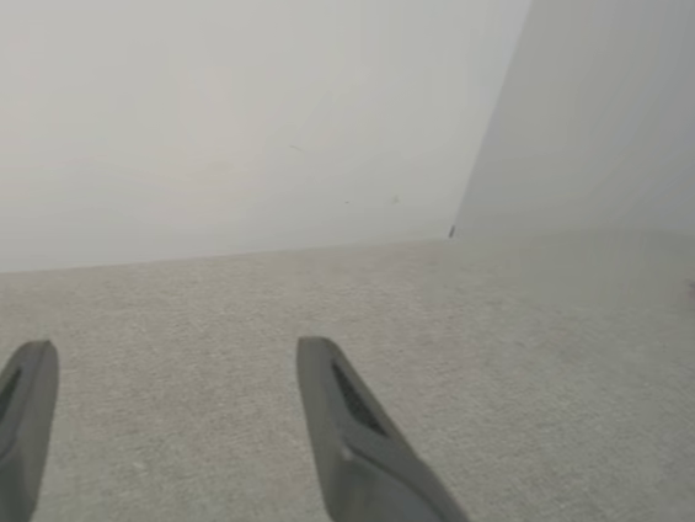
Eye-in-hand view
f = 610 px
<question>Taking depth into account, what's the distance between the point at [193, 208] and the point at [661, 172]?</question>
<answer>approx. 69.2 centimetres</answer>
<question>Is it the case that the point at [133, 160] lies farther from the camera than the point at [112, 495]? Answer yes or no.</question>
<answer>yes</answer>
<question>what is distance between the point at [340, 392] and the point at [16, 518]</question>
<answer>approx. 4.9 centimetres</answer>
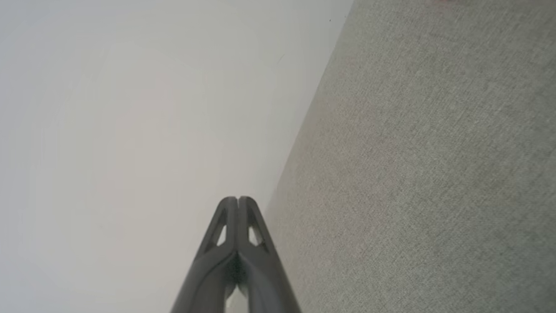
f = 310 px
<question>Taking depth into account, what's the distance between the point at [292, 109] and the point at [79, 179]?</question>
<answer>approx. 44.8 centimetres</answer>
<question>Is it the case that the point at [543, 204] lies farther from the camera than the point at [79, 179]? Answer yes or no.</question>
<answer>no</answer>
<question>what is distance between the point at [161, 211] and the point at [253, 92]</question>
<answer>approx. 31.4 centimetres</answer>
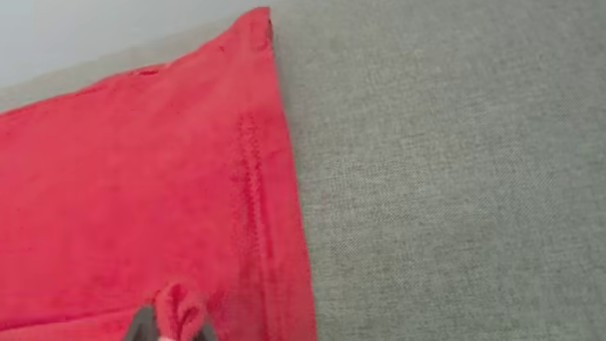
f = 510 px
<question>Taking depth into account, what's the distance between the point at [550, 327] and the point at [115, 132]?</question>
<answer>approx. 19.5 centimetres</answer>
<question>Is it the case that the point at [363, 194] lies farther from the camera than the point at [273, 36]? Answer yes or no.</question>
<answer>no</answer>
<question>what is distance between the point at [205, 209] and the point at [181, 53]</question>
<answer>approx. 13.6 centimetres</answer>
